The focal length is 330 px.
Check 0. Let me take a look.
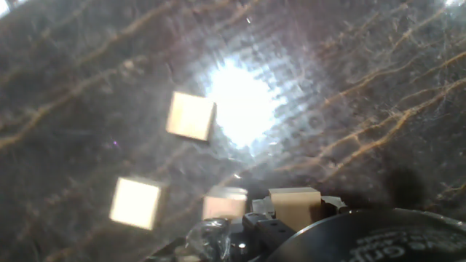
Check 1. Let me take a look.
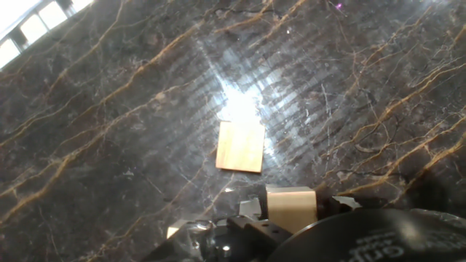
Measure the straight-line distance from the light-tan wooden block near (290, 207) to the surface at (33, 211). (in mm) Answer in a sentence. The distance from the light-tan wooden block near (290, 207) to the surface at (33, 211) is 186 millimeters.
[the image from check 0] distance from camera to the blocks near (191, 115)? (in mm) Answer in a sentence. The picture puts the blocks near (191, 115) at a depth of 239 millimeters.
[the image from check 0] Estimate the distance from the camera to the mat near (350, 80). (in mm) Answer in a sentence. Measured from the camera, the mat near (350, 80) is 264 millimeters away.
